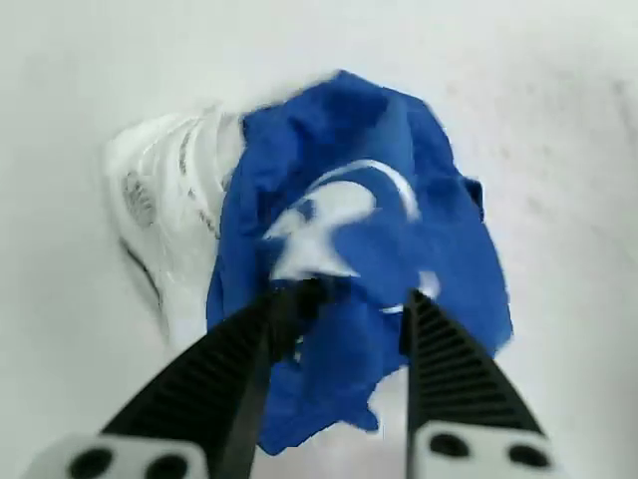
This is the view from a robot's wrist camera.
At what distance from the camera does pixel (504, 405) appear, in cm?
8.6 cm
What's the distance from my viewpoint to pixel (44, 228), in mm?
331 mm
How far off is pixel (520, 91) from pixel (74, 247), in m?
0.316 m
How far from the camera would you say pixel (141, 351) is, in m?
0.318 m
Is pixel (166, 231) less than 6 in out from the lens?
no
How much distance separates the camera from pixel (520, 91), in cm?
26.5 cm
